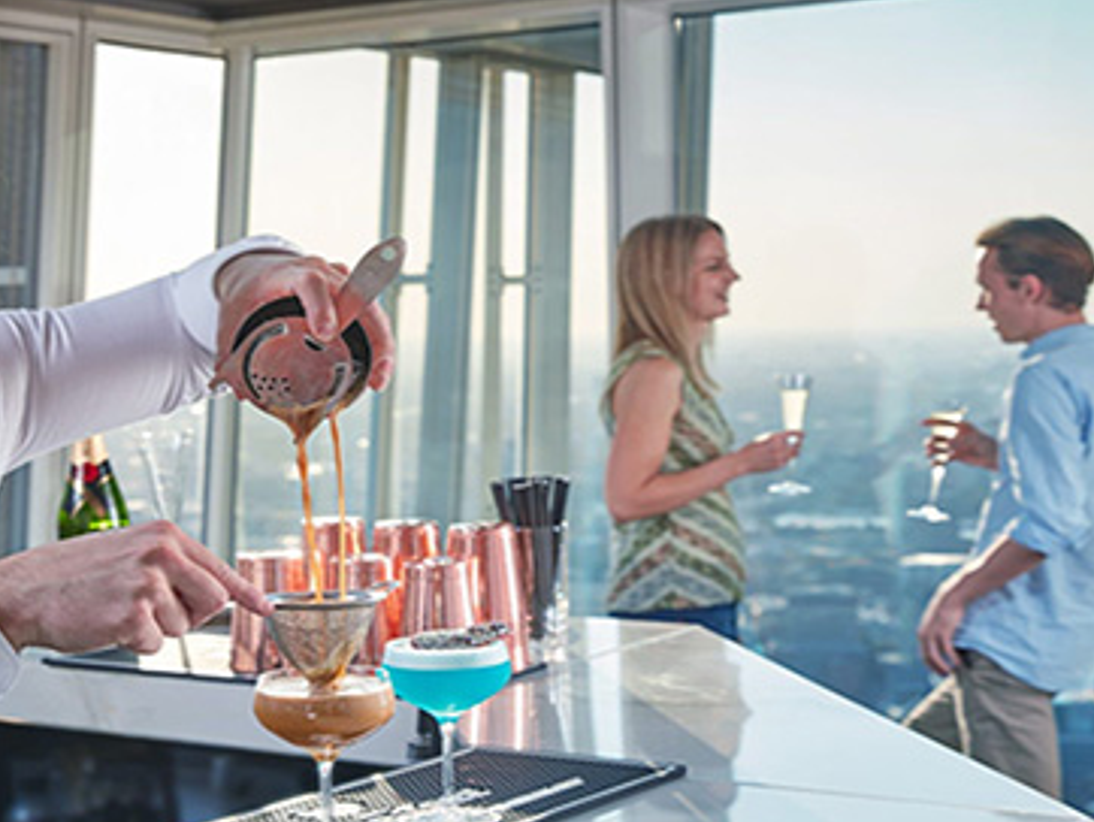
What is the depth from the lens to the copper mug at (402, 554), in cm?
291.2
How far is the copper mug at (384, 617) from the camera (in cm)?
274.8
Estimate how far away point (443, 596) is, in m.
2.590
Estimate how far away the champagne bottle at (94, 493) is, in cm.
344.5
